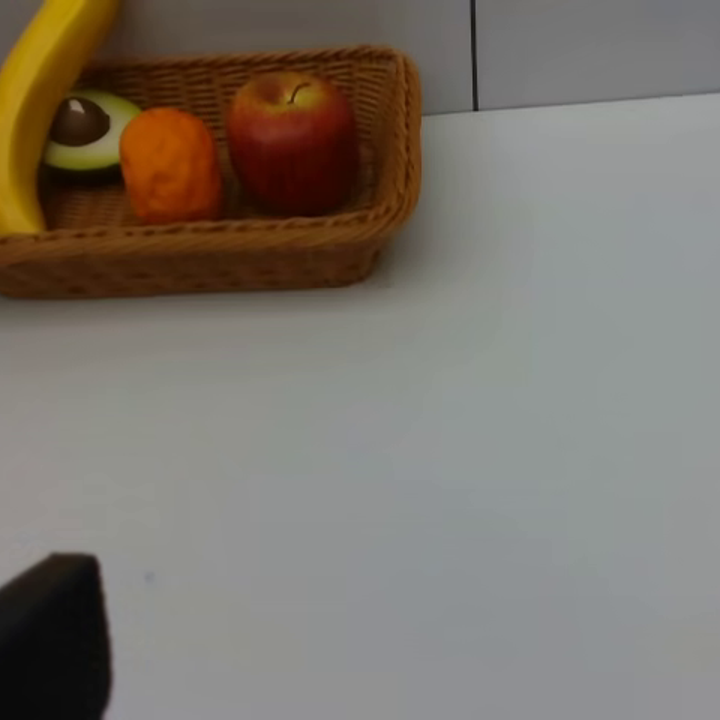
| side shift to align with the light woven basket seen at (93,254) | 191 millimetres to the left |
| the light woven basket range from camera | 494 millimetres |
